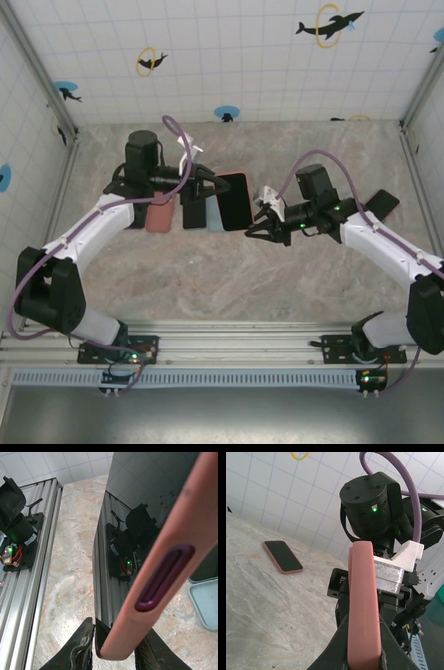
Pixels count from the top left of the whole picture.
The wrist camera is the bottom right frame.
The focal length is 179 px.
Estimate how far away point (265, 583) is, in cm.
45.6
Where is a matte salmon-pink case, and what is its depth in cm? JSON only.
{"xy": [362, 602], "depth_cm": 7.6}
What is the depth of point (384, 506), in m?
0.213
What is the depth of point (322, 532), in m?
0.745
